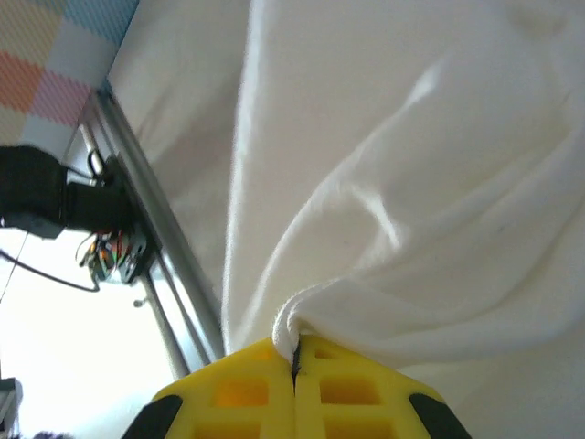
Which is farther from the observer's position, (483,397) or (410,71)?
(410,71)

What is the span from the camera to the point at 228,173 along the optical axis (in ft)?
1.077

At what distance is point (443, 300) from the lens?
0.574ft

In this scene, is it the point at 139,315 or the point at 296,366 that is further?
the point at 139,315

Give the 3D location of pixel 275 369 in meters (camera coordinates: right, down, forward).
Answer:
(-0.003, 0.030, 0.073)

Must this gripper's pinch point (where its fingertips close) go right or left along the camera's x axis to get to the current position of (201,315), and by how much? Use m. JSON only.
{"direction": "left", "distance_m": 0.079}

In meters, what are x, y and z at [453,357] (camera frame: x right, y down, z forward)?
(0.076, 0.063, 0.164)

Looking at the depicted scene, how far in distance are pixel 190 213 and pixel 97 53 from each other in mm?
438

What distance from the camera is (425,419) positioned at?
56mm

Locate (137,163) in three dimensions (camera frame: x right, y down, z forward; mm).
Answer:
(-194, -74, 461)

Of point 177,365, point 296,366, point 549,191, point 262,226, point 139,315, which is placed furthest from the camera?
point 139,315

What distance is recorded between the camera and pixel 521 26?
17.9 cm

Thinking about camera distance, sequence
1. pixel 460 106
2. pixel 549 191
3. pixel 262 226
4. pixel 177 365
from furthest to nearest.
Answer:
1. pixel 177 365
2. pixel 262 226
3. pixel 460 106
4. pixel 549 191

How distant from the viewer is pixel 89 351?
470 millimetres

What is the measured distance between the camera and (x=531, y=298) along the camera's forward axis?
158 millimetres

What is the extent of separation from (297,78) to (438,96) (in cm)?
11.7

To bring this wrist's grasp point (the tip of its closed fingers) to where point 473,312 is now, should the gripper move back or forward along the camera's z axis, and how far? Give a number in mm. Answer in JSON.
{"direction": "forward", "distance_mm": 75}

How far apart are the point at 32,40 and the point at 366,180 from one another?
61.5cm

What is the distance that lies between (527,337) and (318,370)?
0.432 feet

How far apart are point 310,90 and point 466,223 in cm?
15.1

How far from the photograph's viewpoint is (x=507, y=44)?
180 millimetres

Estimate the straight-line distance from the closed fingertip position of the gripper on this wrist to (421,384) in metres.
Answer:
0.036

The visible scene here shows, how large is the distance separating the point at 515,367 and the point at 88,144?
64.6cm

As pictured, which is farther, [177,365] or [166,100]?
[166,100]

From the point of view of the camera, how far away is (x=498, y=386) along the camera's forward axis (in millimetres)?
165

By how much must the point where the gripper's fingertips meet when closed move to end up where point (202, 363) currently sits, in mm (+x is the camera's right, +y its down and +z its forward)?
(-76, 89, 217)

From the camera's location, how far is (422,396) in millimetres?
62
